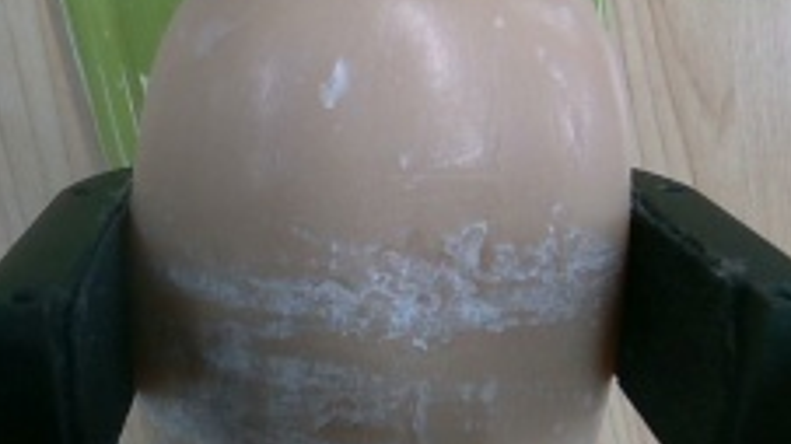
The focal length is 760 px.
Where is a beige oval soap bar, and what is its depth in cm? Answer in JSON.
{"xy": [383, 173], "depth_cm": 6.3}
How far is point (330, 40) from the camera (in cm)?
6.4
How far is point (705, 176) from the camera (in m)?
0.185
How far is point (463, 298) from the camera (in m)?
0.065
